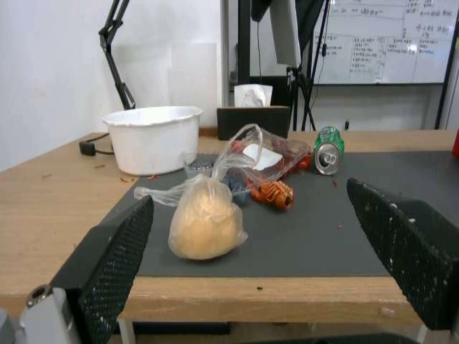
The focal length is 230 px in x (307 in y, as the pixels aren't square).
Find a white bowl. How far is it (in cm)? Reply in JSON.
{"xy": [150, 136], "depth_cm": 47.1}
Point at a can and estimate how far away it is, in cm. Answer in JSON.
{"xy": [329, 146], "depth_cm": 48.1}
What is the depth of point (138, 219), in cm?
10.0
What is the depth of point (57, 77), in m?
0.831
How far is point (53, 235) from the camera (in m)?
0.338
